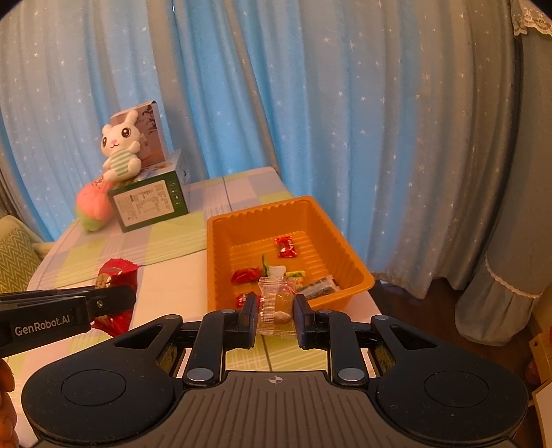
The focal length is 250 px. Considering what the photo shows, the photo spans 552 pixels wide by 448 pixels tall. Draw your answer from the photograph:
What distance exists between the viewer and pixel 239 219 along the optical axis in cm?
50.5

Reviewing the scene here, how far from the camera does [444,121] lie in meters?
0.74

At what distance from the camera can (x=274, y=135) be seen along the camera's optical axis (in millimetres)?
865

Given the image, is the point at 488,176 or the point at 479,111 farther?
the point at 488,176

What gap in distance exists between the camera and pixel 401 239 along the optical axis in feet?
3.70

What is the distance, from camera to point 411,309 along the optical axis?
1.17 m

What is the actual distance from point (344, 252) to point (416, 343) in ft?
1.01

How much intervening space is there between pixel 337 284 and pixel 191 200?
1.700 feet

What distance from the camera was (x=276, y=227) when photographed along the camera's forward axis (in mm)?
523

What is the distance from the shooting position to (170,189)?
24.23 inches

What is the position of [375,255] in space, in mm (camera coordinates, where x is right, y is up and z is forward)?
(497, -86, 1218)

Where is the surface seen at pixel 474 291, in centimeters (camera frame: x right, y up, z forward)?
(94.3, -25.2, 93.7)

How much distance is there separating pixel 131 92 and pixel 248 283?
84.9 centimetres

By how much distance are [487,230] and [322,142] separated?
0.89 meters

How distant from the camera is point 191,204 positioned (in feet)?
2.33

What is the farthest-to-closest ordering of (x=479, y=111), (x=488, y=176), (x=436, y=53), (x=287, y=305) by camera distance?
1. (x=488, y=176)
2. (x=479, y=111)
3. (x=436, y=53)
4. (x=287, y=305)

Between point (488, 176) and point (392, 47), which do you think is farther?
point (488, 176)

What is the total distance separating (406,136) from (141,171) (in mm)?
910

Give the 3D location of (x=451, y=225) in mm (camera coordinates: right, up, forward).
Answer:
(771, 55, 942)

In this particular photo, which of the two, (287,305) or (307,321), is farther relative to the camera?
(287,305)

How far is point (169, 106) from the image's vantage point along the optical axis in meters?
0.72

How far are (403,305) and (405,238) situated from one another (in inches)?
14.64

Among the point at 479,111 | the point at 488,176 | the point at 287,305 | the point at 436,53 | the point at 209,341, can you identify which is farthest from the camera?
the point at 488,176
